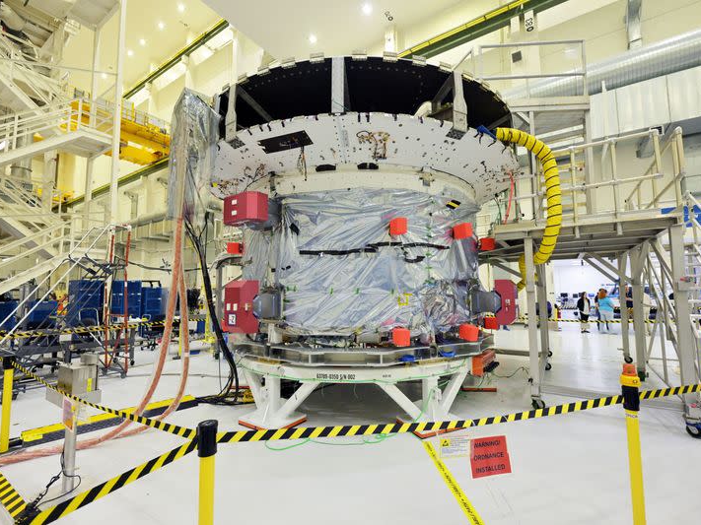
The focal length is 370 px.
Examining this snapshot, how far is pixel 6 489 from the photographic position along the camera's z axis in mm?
2869

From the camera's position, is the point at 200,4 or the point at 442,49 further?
the point at 200,4

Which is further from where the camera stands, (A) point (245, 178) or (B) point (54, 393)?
(A) point (245, 178)

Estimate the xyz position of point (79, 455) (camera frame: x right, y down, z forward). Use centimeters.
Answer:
(-254, 182, 354)

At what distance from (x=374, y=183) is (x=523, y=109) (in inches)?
129

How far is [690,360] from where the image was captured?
3921 millimetres

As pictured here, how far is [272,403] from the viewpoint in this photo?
422 centimetres

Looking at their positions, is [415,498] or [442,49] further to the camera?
[442,49]

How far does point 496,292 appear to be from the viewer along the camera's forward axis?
519 centimetres

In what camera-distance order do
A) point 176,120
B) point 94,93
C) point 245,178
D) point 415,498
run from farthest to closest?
point 94,93
point 245,178
point 176,120
point 415,498

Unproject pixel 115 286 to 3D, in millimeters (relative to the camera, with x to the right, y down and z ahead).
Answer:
(-7339, 743, 11797)

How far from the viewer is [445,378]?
5341 millimetres

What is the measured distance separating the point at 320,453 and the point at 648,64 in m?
11.9

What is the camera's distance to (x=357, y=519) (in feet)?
7.96

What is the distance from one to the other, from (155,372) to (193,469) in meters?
1.05

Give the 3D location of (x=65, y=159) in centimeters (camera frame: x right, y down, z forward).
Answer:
(-2030, -740, 2700)

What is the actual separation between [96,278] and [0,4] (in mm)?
10124

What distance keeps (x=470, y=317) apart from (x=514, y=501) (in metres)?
2.79

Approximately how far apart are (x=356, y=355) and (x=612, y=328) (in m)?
13.0

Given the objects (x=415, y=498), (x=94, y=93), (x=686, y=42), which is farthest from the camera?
(x=94, y=93)

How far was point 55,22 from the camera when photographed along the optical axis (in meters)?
12.3

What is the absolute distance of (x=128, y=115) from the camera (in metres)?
14.7

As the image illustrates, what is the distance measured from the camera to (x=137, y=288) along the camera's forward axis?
1225cm
